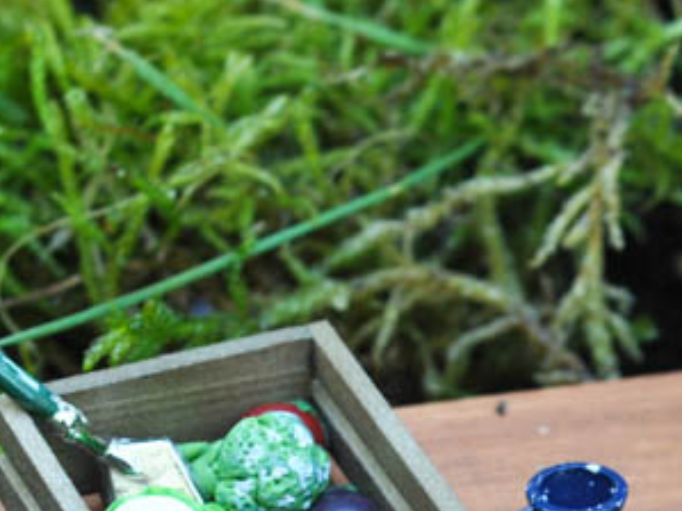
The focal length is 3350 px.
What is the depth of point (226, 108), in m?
0.325
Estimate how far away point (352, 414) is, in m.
0.273
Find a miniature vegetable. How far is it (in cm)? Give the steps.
Location: (263, 473)
Edges: (183, 452), (325, 487)
Apparent size = sqrt((325 - 183)^2 + (487 - 452)^2) = 146 px
Actual size: about 1.1 cm
Distance from the camera = focal length * actual size / apparent size = 3350 * 1.1 / 146 = 25.2 cm
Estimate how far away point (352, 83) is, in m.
0.330
